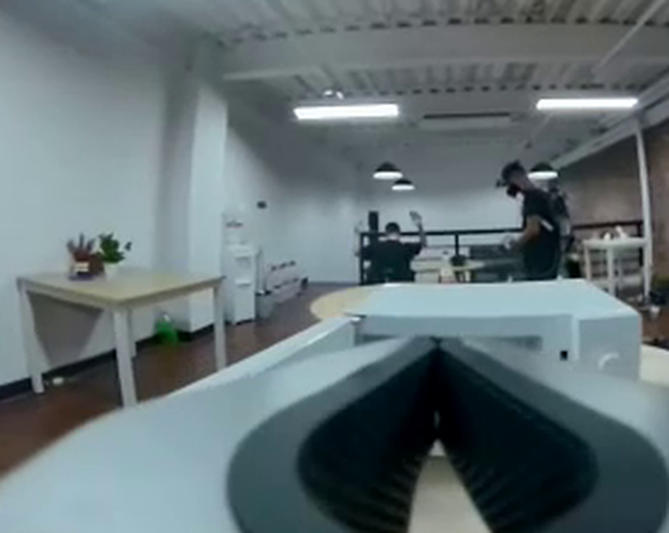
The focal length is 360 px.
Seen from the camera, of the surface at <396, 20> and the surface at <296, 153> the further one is the surface at <296, 153>.
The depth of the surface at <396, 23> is 2.65 metres.
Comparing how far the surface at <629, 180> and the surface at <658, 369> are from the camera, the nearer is the surface at <658, 369>.
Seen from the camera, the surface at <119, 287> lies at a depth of 2.04 metres.
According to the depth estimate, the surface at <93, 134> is 2.47 metres from the camera.
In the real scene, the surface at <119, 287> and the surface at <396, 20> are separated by 2.81 metres, point to point.
